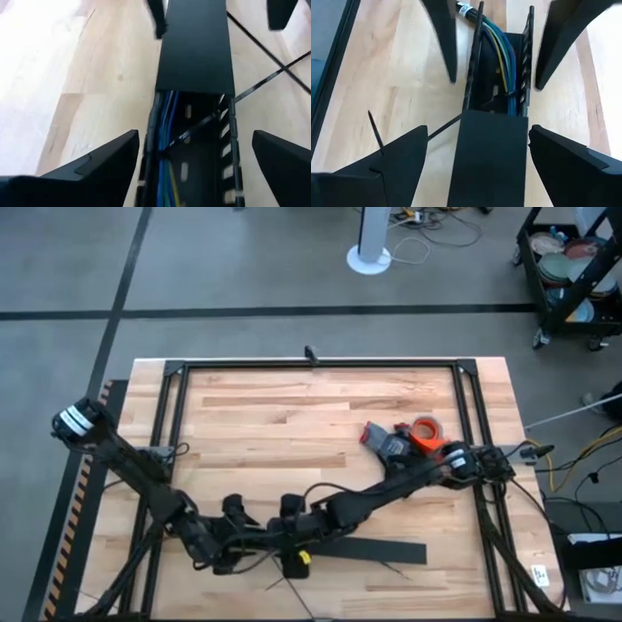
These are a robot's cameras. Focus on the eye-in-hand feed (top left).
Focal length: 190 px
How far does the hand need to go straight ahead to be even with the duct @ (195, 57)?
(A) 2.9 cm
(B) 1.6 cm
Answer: A
